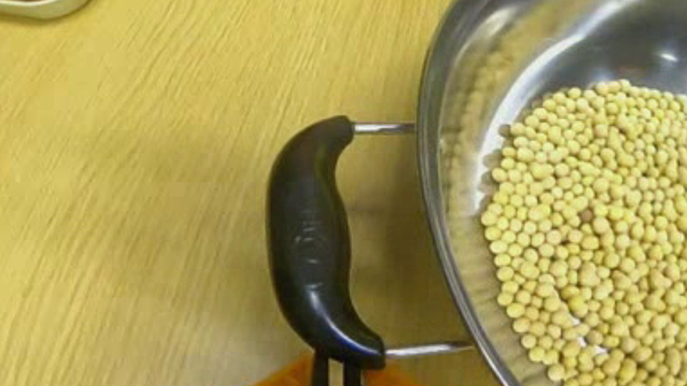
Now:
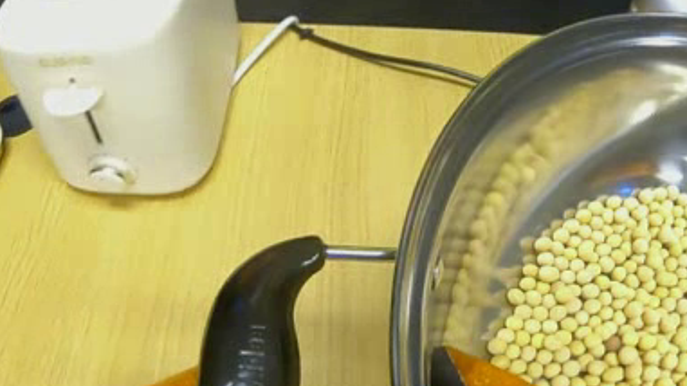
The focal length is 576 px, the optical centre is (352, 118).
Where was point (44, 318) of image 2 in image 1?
[208, 98]
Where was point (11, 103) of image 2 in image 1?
out of view
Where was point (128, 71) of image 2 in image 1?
out of view
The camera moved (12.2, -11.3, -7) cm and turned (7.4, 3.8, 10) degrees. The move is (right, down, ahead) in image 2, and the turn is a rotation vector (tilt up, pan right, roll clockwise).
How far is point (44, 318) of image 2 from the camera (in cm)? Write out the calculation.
In image 1: (208, 98)
Lens distortion: too large to triangulate
Depth by eye: about 31.8 cm
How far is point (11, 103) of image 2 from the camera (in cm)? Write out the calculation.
In image 1: out of view, so can't triangulate
Depth by eye: about 45.9 cm
